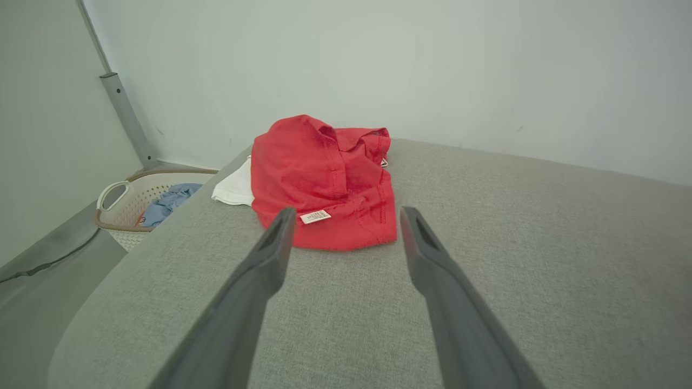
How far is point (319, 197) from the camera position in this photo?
31.2 cm

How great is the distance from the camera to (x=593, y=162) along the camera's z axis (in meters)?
0.583

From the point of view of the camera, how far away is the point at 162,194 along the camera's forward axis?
754 mm

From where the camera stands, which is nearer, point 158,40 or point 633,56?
point 633,56

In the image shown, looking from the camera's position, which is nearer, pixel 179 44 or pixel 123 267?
pixel 123 267

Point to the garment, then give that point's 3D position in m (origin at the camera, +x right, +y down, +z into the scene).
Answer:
(324, 183), at (-0.022, -0.002, 0.314)

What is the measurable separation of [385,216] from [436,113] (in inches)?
16.10

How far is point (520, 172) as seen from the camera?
38.2cm

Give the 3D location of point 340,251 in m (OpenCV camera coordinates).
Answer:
(-0.002, 0.068, 0.273)

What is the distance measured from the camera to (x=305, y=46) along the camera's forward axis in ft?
1.978

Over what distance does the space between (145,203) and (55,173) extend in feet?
0.727

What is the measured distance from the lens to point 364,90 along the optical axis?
0.627m

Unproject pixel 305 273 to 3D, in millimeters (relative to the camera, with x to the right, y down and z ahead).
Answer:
(-36, 86, 258)

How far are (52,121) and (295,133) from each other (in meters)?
0.759

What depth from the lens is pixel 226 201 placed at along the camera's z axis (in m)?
0.343

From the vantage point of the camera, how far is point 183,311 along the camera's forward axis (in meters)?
0.236

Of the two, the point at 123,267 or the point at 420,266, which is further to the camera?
the point at 123,267

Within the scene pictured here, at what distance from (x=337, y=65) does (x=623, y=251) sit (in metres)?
0.582

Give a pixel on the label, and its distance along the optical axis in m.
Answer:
[315, 217], 0.275 m
